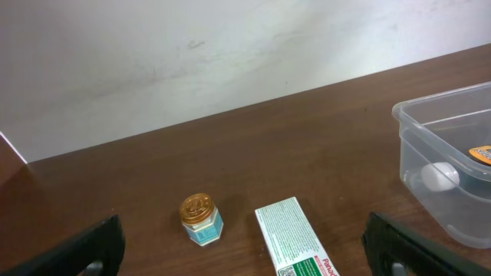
1. How far off is the box located at (297, 252) from whoever took this picture? [centimetres] Roughly is fine. Use a full sentence.
The camera depth at the box located at (297, 252) is 23 cm.
2. depth of the container located at (443, 119)
[centimetres] Roughly is fine. Use a full sentence.
The distance from the camera to the container located at (443, 119) is 28 cm.
3. Can you estimate how far the small gold-lidded jar located at (198, 211) is from the container located at (443, 119)? [centimetres] Roughly is fine. Use a full sentence.
The small gold-lidded jar located at (198, 211) lies at a distance from the container located at (443, 119) of about 30 cm.
4. How wide must the gripper open to fit around the small gold-lidded jar? [centimetres] Roughly is fine. Use a full sentence.
The span of the small gold-lidded jar from edge to edge is 4 cm.
5. From the image, estimate how long the small gold-lidded jar really is. [centimetres] Roughly is fine. Use a full sentence.
The actual length of the small gold-lidded jar is close to 6 cm.
